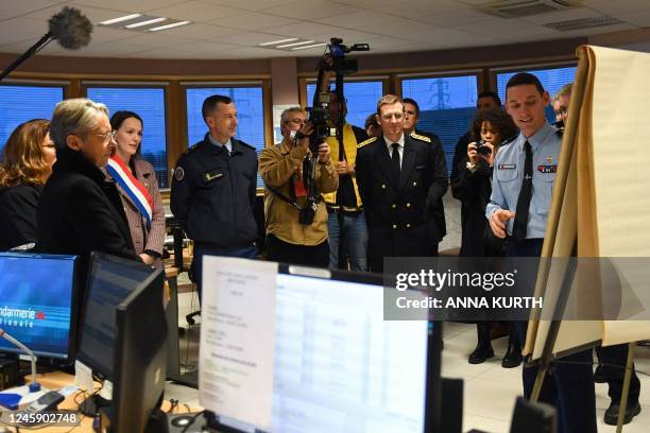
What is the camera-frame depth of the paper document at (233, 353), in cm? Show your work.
Edges: (240, 258), (233, 420)
True size across the line of sight ≈ 32.0 cm
Size in the image = √((240 − 233)² + (420 − 258)²) = 162 px
Focal length ≈ 680 px
Distance = focal length × true size / size in the image = 680 × 32.0 / 162 = 134.3 cm
